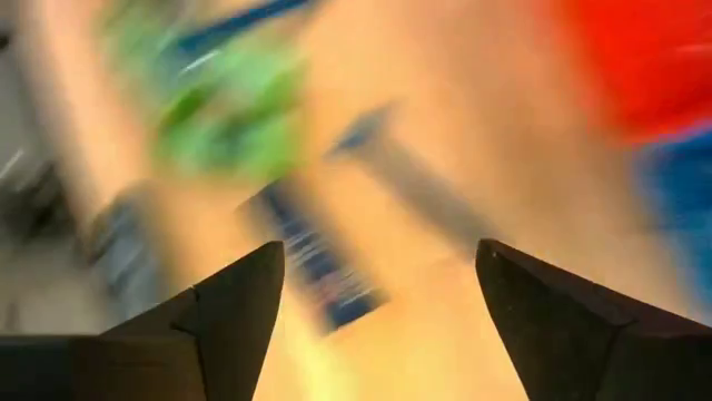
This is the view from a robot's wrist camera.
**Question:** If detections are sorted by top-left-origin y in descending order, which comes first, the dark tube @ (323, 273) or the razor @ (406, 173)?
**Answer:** the dark tube

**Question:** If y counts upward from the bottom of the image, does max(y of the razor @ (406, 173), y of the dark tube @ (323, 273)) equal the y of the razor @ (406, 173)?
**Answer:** yes

